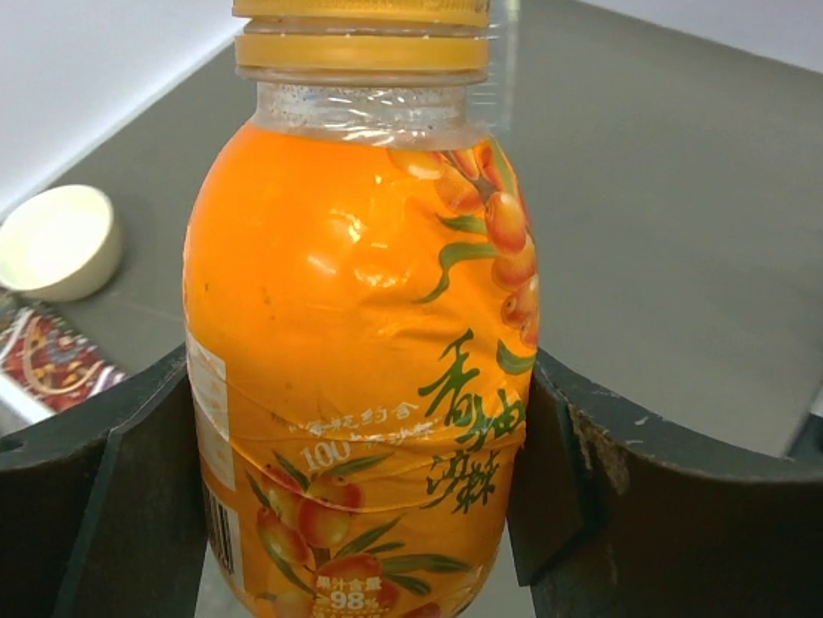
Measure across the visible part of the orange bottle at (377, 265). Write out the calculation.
Real span ≈ 5.6 cm
Edges: (184, 265), (537, 265)
Span in pixels = 537 - 184 = 353 px
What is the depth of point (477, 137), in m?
0.09
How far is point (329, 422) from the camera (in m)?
0.08
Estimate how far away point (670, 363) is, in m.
0.43
